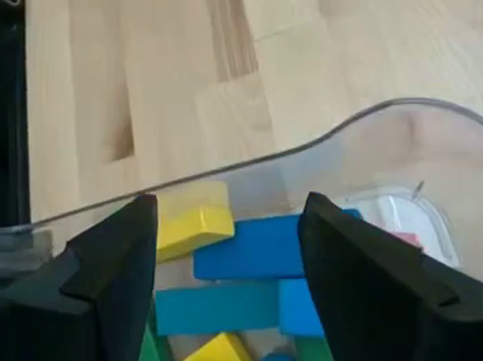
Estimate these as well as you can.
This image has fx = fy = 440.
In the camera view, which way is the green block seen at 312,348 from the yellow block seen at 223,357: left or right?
right
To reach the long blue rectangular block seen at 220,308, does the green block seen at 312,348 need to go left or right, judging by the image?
left
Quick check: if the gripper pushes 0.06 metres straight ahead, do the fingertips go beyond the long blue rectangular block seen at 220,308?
no
